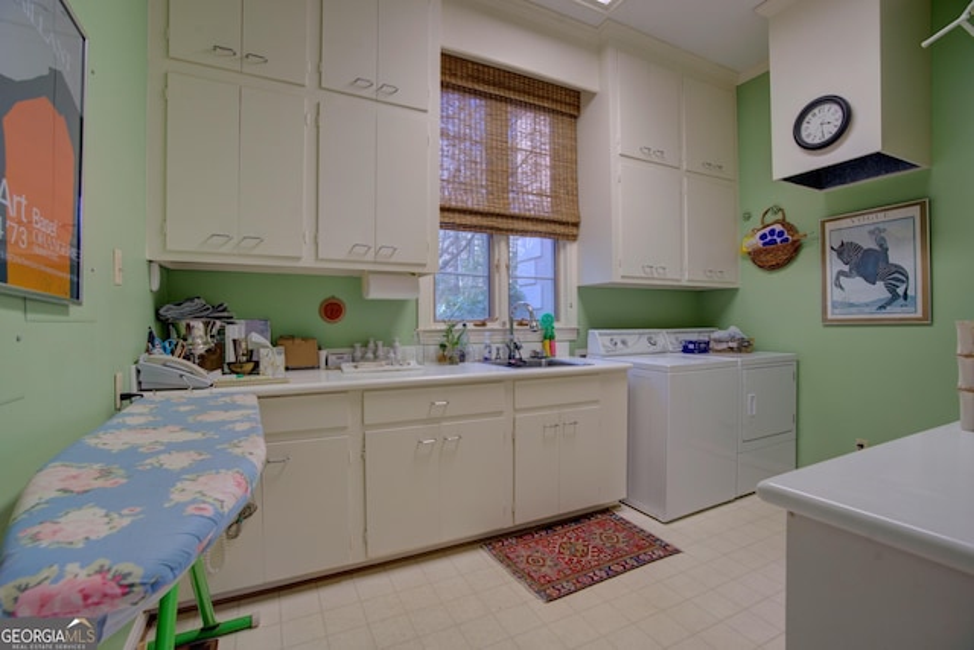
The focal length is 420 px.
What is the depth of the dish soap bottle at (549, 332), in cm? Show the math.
Endpoints: (546, 312), (549, 357)
Physical size: about 29.8 cm
Size in pixels = sqrt((549 - 546)^2 + (357 - 312)^2) = 45 px
Depth = focal length * physical size / size in pixels = 420 * 29.8 / 45 = 278.1 cm
